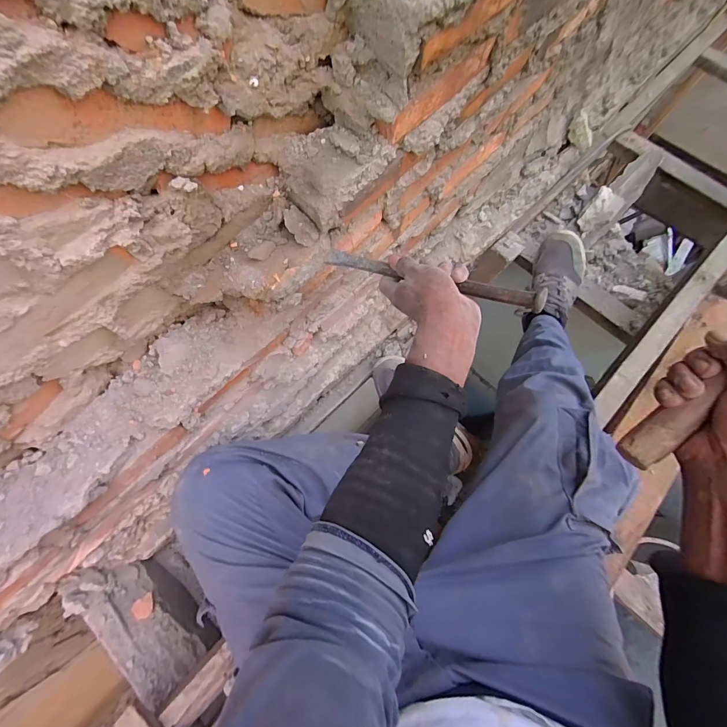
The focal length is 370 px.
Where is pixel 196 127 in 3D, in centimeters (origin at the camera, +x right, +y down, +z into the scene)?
(-15.9, -22.5, 33.5)

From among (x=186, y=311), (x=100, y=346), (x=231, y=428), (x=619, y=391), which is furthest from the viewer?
(x=619, y=391)

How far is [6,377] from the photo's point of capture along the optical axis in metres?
0.353

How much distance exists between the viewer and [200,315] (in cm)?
50.2

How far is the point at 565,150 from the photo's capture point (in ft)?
2.837

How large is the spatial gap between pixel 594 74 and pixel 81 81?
934 millimetres

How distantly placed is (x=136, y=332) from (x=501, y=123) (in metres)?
0.654

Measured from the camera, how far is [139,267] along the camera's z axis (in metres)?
0.377

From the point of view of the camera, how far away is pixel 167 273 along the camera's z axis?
0.410m

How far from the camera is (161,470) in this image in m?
0.548

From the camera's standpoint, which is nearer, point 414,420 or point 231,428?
point 414,420

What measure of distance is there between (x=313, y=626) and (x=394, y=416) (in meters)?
0.163

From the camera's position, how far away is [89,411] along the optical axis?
458mm

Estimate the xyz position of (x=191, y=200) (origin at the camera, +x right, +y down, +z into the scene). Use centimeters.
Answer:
(-18.1, -17.2, 37.4)

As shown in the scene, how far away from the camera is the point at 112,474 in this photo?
1.533 ft

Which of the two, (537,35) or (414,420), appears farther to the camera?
(537,35)

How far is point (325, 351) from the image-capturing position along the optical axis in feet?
2.197

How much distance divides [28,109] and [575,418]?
67.6cm

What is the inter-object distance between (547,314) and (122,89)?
0.853m

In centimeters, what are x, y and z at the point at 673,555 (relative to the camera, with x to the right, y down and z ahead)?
(28.3, 17.5, 35.4)

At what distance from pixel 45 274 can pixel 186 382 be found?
0.663ft

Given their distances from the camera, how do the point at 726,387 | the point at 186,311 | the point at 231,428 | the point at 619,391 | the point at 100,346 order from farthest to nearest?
1. the point at 619,391
2. the point at 231,428
3. the point at 186,311
4. the point at 100,346
5. the point at 726,387
